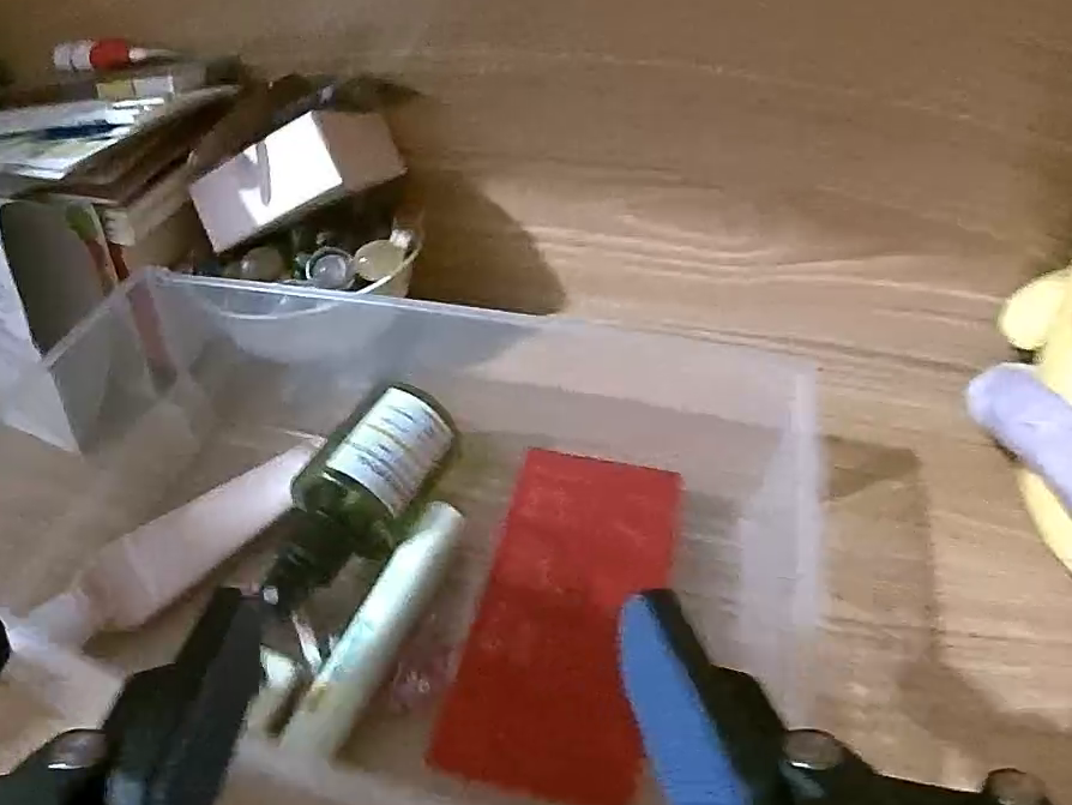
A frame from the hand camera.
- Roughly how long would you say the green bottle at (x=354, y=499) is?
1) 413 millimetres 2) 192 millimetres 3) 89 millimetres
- 3
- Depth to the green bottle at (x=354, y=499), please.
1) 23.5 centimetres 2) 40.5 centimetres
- 1
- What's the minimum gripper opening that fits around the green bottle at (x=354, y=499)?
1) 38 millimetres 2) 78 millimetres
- 1
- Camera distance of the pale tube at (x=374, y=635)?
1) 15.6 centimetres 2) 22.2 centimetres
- 2
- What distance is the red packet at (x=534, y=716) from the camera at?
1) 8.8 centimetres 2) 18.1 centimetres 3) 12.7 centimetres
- 2
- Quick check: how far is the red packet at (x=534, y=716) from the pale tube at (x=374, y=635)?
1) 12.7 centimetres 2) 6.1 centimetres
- 2
